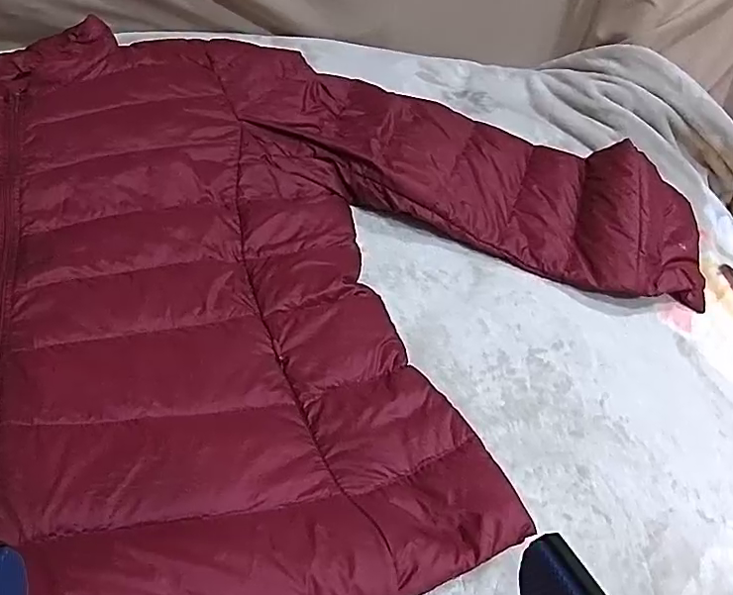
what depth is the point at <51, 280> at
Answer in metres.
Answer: 0.320 m
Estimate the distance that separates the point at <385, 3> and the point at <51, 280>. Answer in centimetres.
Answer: 44.2 cm
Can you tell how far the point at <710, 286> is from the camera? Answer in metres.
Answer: 0.535 m
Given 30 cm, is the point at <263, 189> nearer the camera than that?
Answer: no
